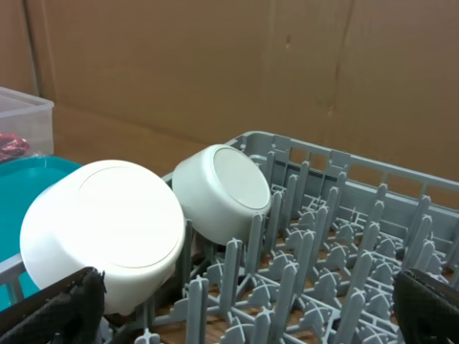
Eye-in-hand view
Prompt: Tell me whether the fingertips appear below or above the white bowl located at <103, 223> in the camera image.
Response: Below

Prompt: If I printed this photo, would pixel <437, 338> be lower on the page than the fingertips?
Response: Yes

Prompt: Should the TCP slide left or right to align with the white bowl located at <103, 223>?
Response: Left

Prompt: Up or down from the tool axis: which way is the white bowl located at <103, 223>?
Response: Down

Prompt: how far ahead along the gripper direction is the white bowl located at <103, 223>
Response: 0.112 m

